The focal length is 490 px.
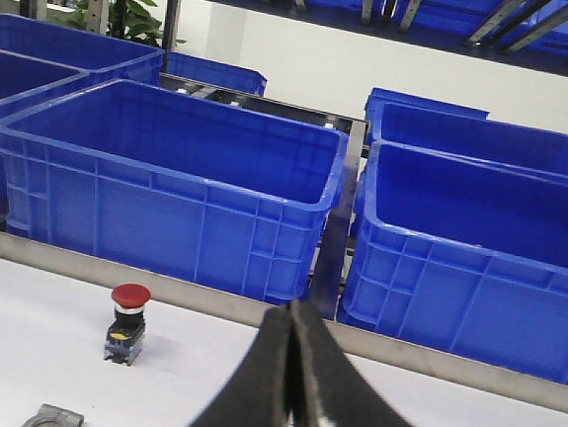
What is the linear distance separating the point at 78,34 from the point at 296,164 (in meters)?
0.714

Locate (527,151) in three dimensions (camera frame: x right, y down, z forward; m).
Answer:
(0.544, -0.138, 1.099)

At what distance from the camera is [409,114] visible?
1114mm

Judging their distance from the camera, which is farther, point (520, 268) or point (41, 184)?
point (41, 184)

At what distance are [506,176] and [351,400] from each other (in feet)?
2.724

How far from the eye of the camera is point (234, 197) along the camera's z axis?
56.9 centimetres

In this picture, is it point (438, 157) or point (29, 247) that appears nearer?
point (29, 247)

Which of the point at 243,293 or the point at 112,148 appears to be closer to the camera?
the point at 243,293

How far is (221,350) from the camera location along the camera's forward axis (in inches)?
22.41

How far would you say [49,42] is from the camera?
1.216 metres

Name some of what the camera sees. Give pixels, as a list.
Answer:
- blue crates (178, 172)

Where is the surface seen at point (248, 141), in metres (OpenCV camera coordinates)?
(-0.063, -0.128, 0.864)

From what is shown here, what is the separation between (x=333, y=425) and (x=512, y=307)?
22.23 inches

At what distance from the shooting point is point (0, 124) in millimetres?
602

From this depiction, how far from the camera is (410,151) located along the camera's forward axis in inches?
32.69

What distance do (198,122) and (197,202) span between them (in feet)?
1.069

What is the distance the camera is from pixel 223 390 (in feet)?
0.258

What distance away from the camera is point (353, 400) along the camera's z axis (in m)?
0.074
